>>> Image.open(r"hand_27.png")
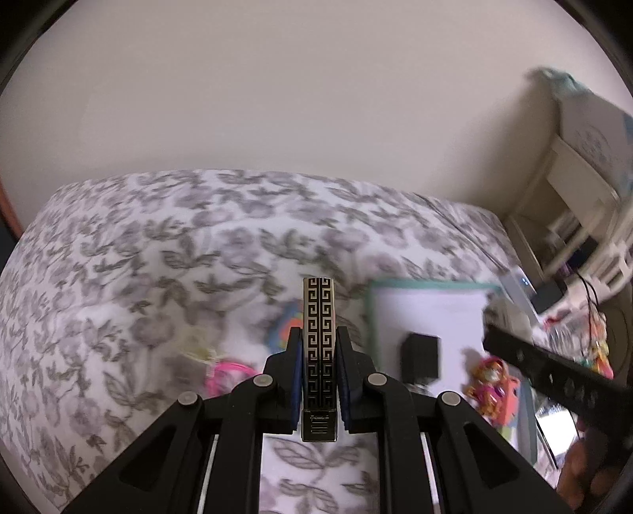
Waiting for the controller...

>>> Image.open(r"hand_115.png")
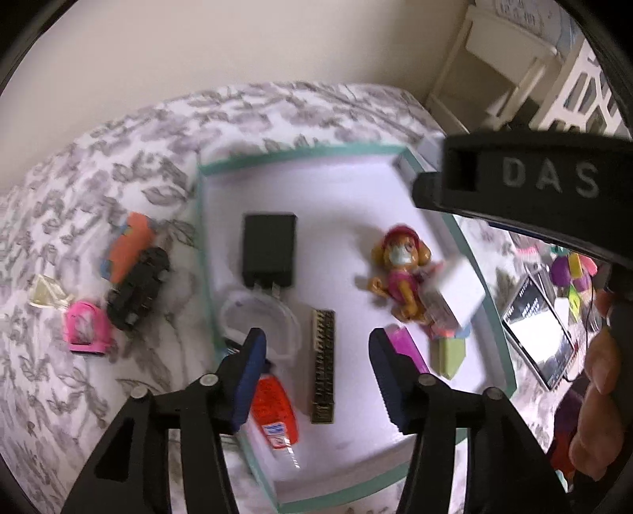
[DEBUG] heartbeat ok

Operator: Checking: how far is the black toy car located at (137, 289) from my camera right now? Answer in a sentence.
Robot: The estimated depth of the black toy car located at (137, 289) from the camera is 15 centimetres.
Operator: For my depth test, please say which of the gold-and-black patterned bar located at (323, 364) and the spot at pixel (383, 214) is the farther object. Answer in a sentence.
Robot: Given the gold-and-black patterned bar located at (323, 364) and the spot at pixel (383, 214), the farther one from the lens is the spot at pixel (383, 214).
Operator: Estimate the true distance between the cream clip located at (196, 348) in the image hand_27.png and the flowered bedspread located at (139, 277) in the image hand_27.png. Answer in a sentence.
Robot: The straight-line distance between the cream clip located at (196, 348) in the image hand_27.png and the flowered bedspread located at (139, 277) in the image hand_27.png is 15 centimetres.
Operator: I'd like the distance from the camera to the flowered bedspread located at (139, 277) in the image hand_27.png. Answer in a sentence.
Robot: Looking through the camera, the flowered bedspread located at (139, 277) in the image hand_27.png is about 28 centimetres away.
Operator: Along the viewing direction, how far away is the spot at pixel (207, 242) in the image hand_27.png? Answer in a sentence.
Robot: The picture puts the spot at pixel (207, 242) in the image hand_27.png at a depth of 33 centimetres.
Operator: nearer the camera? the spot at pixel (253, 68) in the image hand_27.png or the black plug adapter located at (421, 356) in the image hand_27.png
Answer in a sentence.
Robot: Measured from the camera, the closer of the spot at pixel (253, 68) in the image hand_27.png and the black plug adapter located at (421, 356) in the image hand_27.png is the black plug adapter located at (421, 356) in the image hand_27.png.
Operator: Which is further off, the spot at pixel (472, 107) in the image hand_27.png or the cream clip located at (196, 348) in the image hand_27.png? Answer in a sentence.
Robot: Depth comparison of the spot at pixel (472, 107) in the image hand_27.png and the cream clip located at (196, 348) in the image hand_27.png: the farther is the spot at pixel (472, 107) in the image hand_27.png.
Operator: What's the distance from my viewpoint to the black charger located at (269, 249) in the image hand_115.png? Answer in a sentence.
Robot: The camera sees the black charger located at (269, 249) in the image hand_115.png at a depth of 17 centimetres.
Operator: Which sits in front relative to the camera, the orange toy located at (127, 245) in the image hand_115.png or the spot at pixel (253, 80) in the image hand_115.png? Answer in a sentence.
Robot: Of the orange toy located at (127, 245) in the image hand_115.png and the spot at pixel (253, 80) in the image hand_115.png, nearest the camera position is the orange toy located at (127, 245) in the image hand_115.png.
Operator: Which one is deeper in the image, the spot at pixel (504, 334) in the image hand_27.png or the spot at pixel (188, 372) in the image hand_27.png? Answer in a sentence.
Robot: Seen from the camera, of the spot at pixel (188, 372) in the image hand_27.png and the spot at pixel (504, 334) in the image hand_27.png the further one is the spot at pixel (188, 372) in the image hand_27.png.
